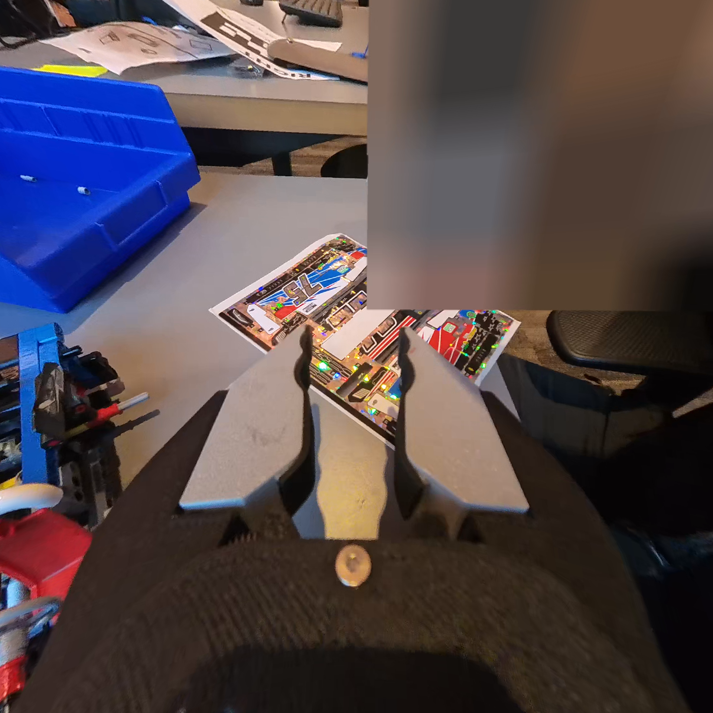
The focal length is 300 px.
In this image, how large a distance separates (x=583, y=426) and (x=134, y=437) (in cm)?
36.9

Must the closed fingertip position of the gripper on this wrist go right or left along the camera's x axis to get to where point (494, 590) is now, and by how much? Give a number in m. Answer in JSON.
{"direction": "right", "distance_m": 0.022}

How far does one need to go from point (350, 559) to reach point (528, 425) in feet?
0.958

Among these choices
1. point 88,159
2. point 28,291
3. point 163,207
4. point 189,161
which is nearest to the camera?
point 28,291

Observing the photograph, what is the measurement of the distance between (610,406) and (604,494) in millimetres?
105

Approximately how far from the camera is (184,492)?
6.4 cm

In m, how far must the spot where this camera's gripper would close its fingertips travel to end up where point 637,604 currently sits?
0.126

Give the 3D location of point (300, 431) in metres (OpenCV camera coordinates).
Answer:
(-0.015, 0.020, 0.079)

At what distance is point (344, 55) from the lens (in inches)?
17.71

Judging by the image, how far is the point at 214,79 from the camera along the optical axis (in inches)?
14.76

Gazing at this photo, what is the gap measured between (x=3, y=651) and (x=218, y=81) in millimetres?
514

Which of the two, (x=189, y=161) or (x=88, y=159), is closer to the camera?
(x=189, y=161)

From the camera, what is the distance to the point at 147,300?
24.8cm

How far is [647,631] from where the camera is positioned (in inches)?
1.82

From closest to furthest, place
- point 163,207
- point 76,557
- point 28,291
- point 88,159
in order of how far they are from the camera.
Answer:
point 76,557
point 28,291
point 163,207
point 88,159

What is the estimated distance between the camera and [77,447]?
0.530 ft

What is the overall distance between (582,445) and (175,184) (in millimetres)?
460

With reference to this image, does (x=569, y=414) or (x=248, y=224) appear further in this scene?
(x=248, y=224)

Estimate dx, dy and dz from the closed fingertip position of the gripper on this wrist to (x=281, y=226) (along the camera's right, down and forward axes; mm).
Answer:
(-81, -127, 174)

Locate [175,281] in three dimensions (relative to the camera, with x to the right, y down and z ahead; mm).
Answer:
(-159, -66, 263)

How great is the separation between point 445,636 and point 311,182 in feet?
1.478

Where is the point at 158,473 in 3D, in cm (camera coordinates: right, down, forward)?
(-4.5, 2.7, 6.8)

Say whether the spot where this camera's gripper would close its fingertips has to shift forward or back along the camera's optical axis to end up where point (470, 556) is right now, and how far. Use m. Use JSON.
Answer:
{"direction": "back", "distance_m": 0.101}

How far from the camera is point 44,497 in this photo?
0.348ft

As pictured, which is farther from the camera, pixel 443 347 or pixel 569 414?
pixel 569 414

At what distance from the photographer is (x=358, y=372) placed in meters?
0.214

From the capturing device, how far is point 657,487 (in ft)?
0.688
